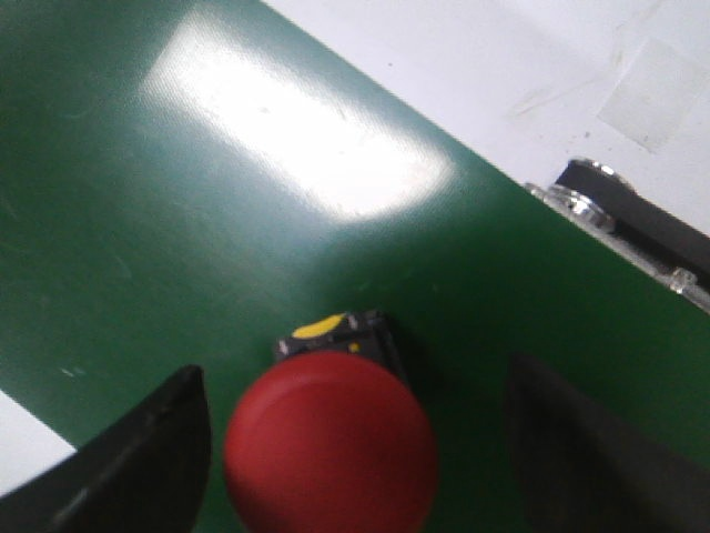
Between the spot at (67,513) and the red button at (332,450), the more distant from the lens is the red button at (332,450).
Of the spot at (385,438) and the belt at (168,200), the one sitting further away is the belt at (168,200).
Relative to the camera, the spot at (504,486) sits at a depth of 16.4 centimetres.
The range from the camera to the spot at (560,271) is 16.2 centimetres.
